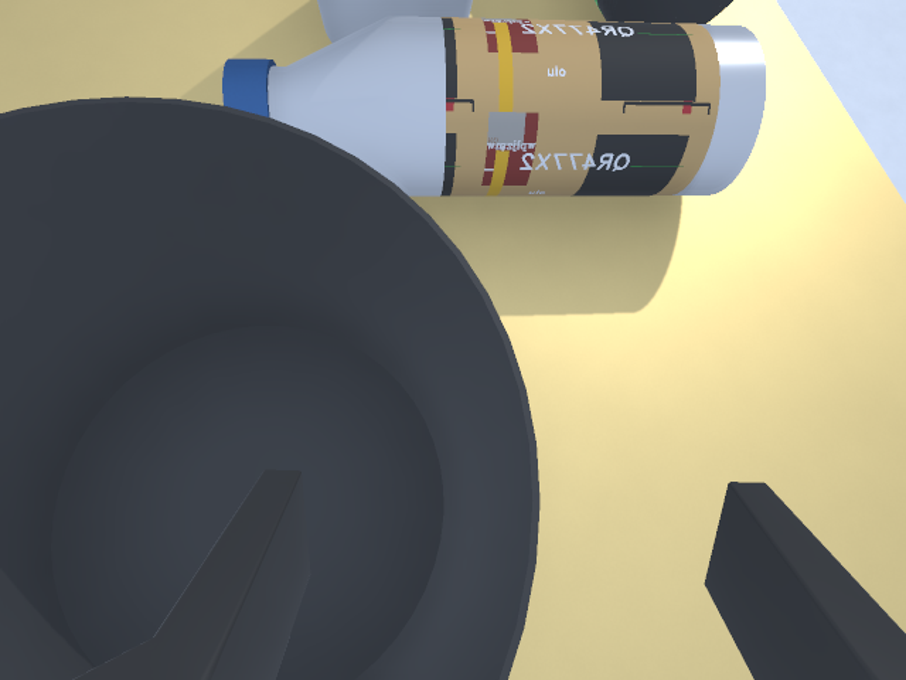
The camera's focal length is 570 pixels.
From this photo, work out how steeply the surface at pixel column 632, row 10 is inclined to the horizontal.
90 degrees.
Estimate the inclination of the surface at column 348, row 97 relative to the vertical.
52 degrees.
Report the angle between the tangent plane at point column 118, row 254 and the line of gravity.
4 degrees.
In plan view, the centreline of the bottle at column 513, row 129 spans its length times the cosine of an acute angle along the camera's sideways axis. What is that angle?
3 degrees.
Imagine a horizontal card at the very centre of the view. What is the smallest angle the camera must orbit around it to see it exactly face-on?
19 degrees.
